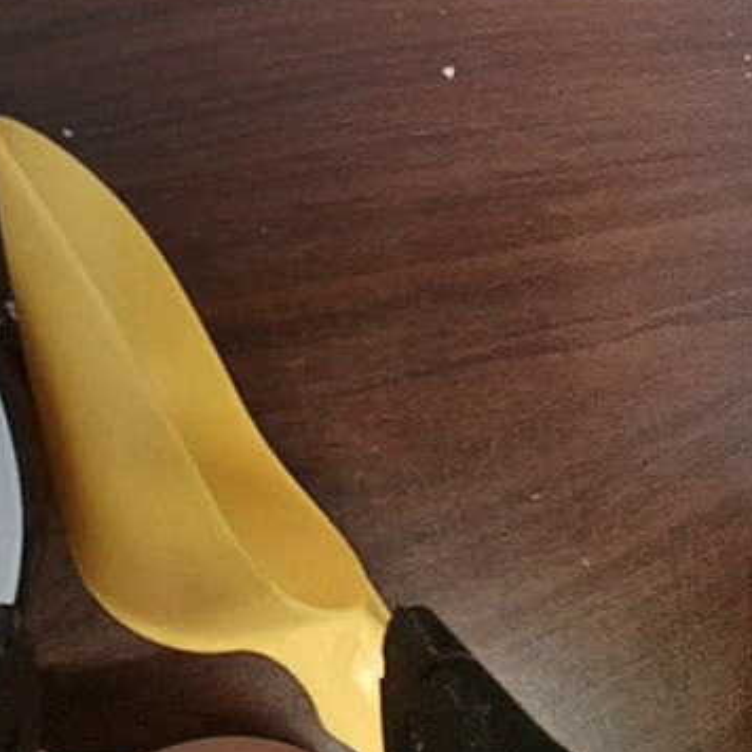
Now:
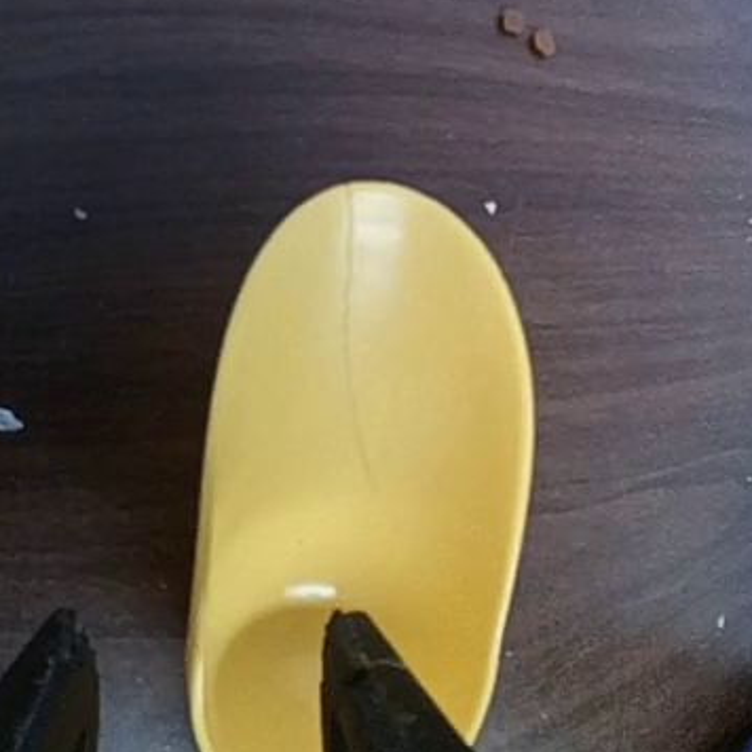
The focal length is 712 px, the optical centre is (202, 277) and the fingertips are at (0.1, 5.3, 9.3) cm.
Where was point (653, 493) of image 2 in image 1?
[672, 330]
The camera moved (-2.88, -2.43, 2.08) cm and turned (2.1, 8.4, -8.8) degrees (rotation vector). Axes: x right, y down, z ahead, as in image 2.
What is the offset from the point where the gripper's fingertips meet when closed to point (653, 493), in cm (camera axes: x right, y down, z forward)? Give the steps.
Same point in image 1: (672, 330)
Lens distortion: too large to triangulate
Depth by eye ≈ 18.7 cm
Right of the camera ≈ 14.3 cm
Down from the camera ≈ 6.8 cm
Offset = (right, down, depth) − fingertips = (14.3, 6.8, 18.7) − (0.1, 5.3, 9.3) = (14.2, 1.5, 9.4) cm
If I closed now, would that point be between the fingertips? no
